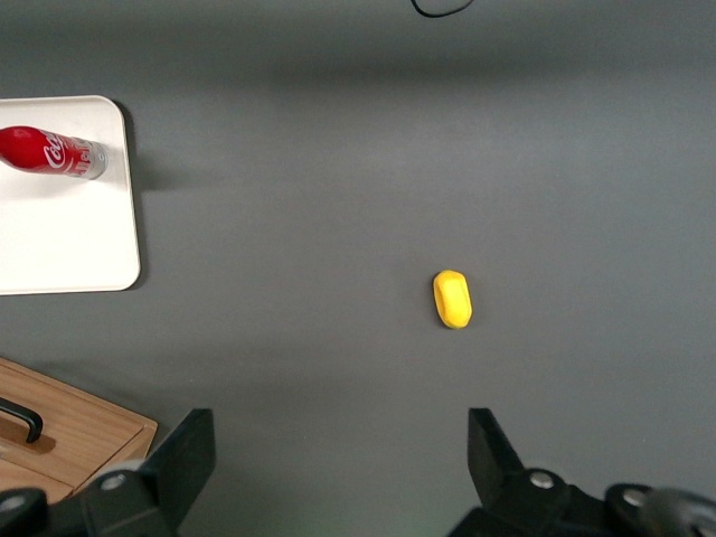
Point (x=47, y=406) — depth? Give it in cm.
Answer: 56.9
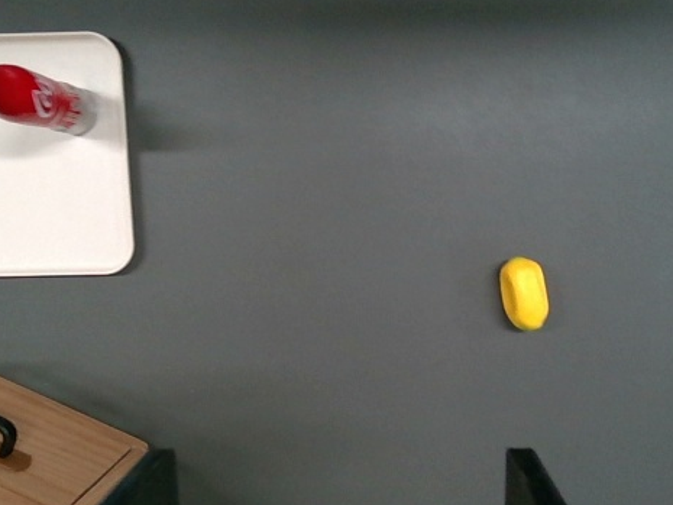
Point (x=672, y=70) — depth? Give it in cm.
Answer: 59.7
